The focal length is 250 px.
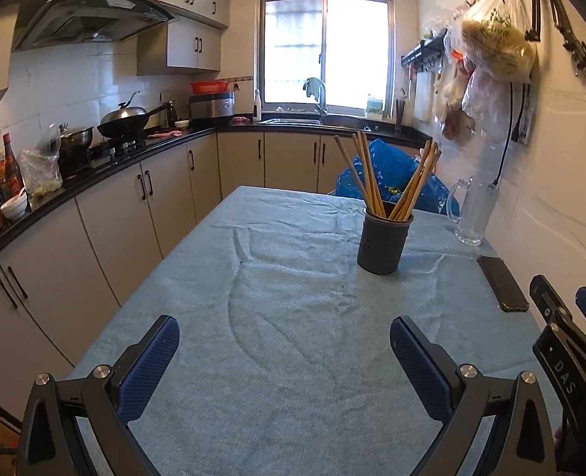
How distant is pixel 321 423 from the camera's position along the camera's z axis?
19.5 centimetres

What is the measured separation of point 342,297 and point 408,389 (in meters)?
0.164

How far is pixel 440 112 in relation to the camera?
2.975ft

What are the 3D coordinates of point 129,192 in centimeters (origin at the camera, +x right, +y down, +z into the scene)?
(-72.8, -21.1, 92.7)

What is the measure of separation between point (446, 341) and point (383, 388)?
0.410 feet

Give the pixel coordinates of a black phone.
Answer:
(503, 285)

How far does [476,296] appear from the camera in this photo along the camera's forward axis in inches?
13.67

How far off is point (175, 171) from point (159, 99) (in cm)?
88.9

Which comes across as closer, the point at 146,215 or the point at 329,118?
the point at 146,215

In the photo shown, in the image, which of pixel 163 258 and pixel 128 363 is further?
pixel 163 258

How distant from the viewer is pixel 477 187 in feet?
1.456

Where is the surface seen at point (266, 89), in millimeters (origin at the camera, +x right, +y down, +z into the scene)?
(-227, -1338, 1952)

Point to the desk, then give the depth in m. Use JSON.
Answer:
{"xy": [287, 340], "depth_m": 0.285}

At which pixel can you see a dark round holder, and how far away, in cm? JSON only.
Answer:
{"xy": [384, 242], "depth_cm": 36.8}

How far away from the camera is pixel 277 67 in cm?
183.1

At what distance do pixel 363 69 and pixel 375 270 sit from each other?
1.985 metres

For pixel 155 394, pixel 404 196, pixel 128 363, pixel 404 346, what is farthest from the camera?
pixel 404 196

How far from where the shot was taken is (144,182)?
101.5 centimetres

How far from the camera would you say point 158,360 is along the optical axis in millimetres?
81

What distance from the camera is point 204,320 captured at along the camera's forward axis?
0.982 feet
